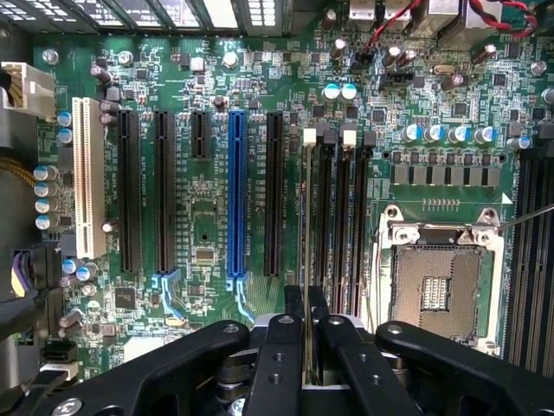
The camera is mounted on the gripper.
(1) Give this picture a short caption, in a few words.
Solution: Robot gripper over a computer circuit board
(2) Estimate depth: the white latch seen at (309, 136). Reply in plain English.
Solution: The depth is 174 mm.
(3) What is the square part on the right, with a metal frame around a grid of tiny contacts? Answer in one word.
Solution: Socket
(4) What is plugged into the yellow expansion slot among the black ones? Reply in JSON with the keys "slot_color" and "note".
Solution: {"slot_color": "blue", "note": "There is no yellow slot among the black ones; the coloured one is blue, and no card is plugged into it."}
